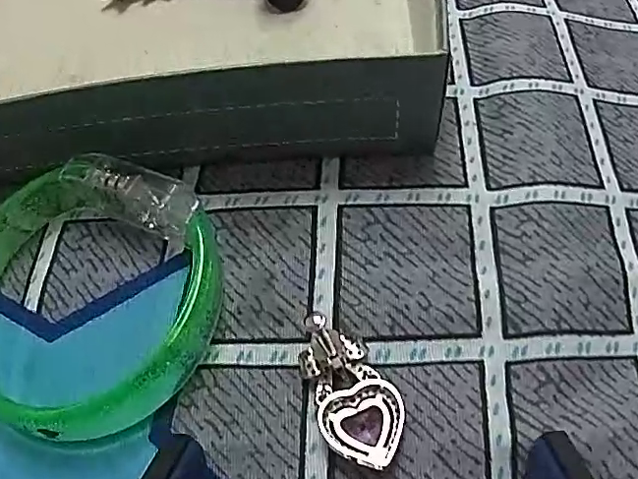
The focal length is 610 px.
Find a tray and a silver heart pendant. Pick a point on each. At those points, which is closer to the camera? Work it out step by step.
Tray: at (43, 71), depth: about 18.7 cm
Silver heart pendant: at (360, 417), depth: about 12.8 cm
Depths: 12.8 < 18.7
Closer: silver heart pendant
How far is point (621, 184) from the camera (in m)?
0.160
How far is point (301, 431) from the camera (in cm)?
12.9
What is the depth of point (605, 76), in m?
0.183
